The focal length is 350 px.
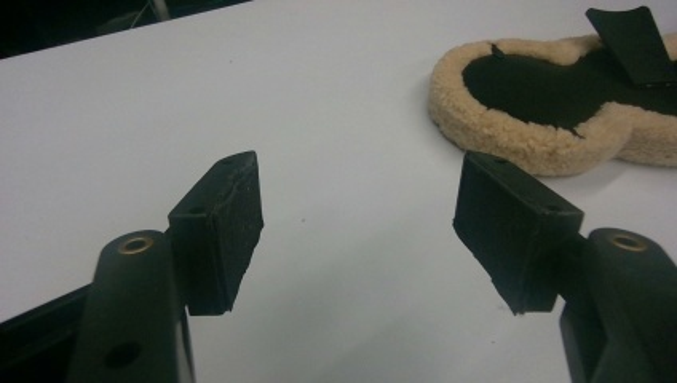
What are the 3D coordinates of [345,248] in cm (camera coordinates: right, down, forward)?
(0.4, 2.9, 18.0)

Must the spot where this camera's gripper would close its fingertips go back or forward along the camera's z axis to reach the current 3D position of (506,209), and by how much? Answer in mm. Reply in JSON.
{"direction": "back", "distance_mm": 20}

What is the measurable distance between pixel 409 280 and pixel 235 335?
8.4 cm

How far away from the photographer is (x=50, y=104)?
25.2cm

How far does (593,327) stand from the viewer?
0.067m

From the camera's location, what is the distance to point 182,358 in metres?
0.053

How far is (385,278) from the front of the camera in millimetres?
170

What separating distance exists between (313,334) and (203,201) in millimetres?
97

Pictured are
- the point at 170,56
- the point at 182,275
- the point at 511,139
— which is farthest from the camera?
the point at 170,56

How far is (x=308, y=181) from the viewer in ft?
0.689

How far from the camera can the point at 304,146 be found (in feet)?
0.756

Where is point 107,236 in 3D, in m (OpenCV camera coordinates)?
(-0.121, 0.024, 0.181)

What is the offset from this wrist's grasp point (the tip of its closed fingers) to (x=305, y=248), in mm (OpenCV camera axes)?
(-22, 34, 72)

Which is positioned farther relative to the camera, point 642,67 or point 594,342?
point 642,67

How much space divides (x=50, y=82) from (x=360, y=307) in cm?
29.7

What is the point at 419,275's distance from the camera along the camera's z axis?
172mm

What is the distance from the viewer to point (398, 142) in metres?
0.236

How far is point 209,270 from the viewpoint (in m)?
0.076

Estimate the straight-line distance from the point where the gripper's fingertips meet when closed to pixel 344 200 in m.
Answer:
0.094

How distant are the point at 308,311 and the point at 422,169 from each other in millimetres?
114

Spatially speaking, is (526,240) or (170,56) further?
(170,56)

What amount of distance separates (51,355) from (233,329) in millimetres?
91

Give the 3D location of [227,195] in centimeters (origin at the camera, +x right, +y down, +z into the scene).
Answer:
(-2.7, 0.1, 8.3)

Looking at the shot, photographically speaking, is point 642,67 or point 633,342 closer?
point 633,342

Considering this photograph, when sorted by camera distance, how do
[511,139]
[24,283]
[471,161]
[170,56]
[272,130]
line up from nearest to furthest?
[471,161] < [24,283] < [511,139] < [272,130] < [170,56]

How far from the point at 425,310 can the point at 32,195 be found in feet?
0.735

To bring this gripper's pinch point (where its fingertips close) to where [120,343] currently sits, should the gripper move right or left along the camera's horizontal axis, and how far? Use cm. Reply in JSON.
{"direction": "left", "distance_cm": 3.8}
